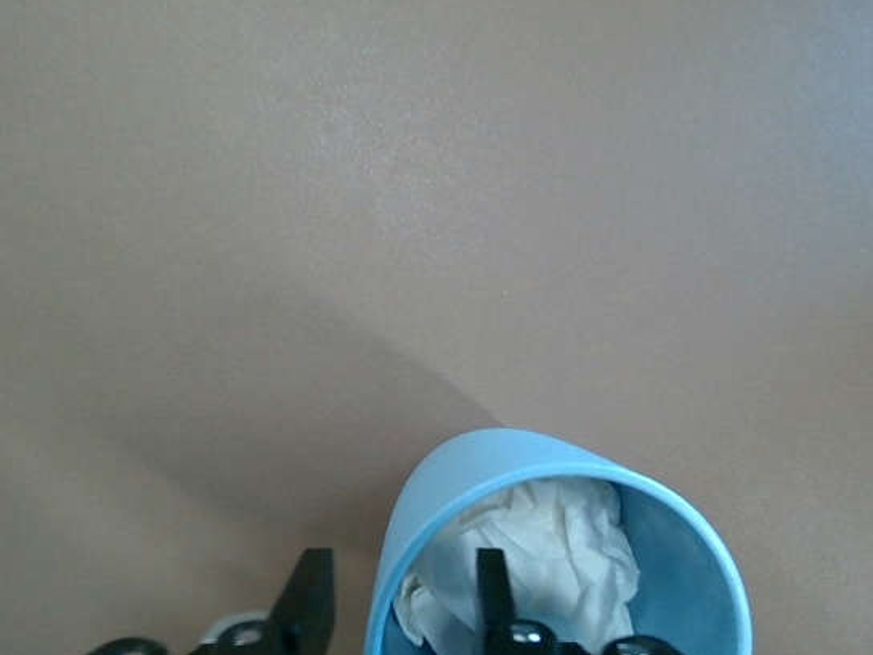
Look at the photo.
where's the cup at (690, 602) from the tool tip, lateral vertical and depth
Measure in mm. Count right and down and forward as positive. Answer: [72, 0, -10]
